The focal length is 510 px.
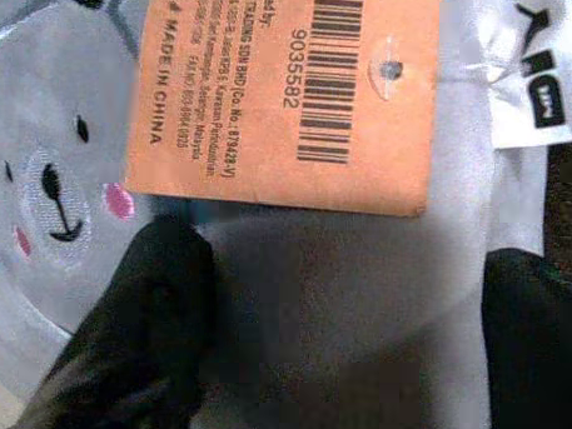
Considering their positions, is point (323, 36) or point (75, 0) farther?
point (75, 0)

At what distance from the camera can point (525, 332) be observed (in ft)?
0.249

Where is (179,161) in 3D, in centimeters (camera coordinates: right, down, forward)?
(-1.7, -0.9, 8.5)

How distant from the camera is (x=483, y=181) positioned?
79mm

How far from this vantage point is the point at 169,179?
8.6cm

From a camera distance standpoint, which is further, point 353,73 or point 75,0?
point 75,0

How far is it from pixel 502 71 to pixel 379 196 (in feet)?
0.102

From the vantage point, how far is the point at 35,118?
11.0 cm

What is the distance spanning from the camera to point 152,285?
7.7 cm

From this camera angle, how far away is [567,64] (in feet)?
0.276

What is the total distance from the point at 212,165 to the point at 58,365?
0.120 ft

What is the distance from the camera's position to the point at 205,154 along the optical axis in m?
0.083

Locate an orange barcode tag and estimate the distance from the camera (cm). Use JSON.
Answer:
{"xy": [296, 76], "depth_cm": 7.8}

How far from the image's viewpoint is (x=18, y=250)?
124 mm

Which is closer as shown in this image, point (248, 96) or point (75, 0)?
point (248, 96)

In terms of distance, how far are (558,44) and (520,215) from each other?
0.030 m

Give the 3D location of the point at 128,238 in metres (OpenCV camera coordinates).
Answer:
(-0.032, 0.005, 0.105)
